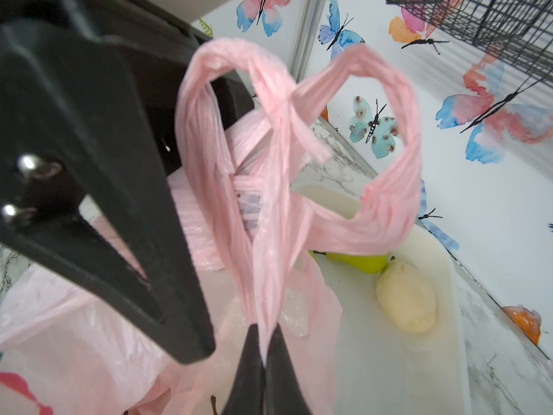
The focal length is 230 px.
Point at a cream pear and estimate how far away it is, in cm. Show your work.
Location: (405, 301)
Edge pixels: (390, 320), (427, 276)
Span in pixels = √((427 − 390)² + (320 − 276)²) = 57 px
Actual span ≈ 7.2 cm
Distance from the camera = focal length × actual span ÷ span in pixels = 230 × 7.2 ÷ 57 = 29.1 cm
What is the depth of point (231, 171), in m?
0.089
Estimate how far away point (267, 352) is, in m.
0.075
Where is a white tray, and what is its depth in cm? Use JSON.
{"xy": [391, 358], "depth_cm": 30.4}
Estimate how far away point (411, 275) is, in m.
0.299
